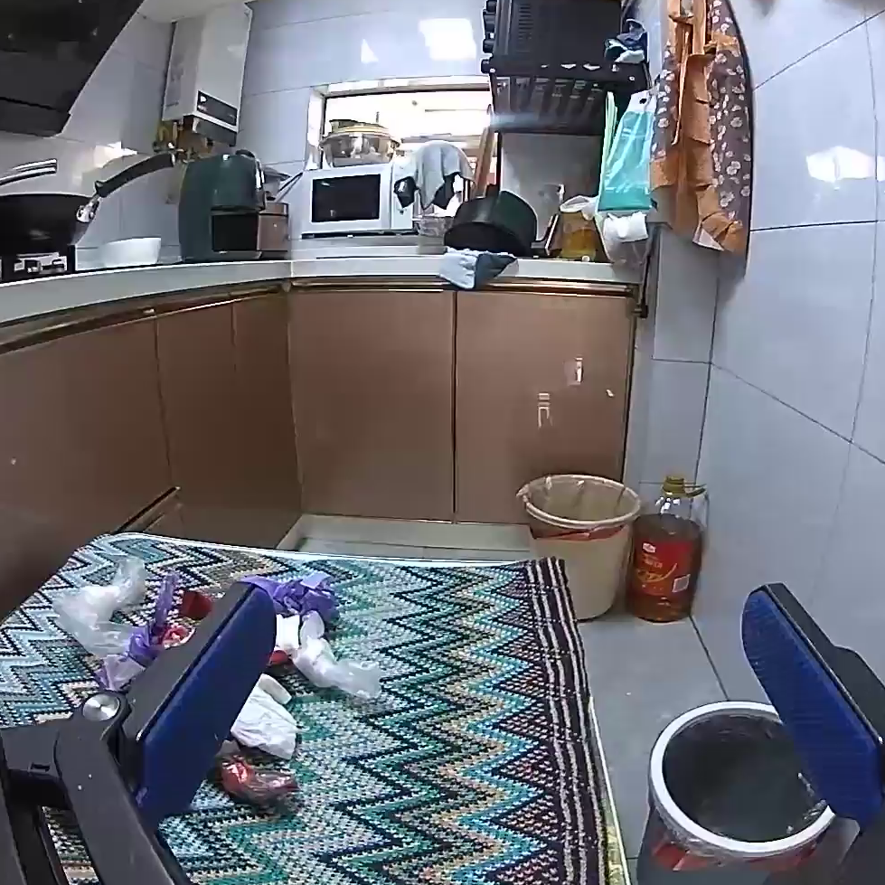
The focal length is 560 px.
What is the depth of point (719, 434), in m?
1.168
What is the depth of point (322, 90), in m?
1.708
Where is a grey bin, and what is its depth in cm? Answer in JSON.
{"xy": [727, 804], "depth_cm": 62.9}
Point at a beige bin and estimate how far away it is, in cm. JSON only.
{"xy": [582, 533], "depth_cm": 115.8}
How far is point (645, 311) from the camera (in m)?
1.280
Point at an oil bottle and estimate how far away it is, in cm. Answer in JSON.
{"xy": [665, 555], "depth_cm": 120.8}
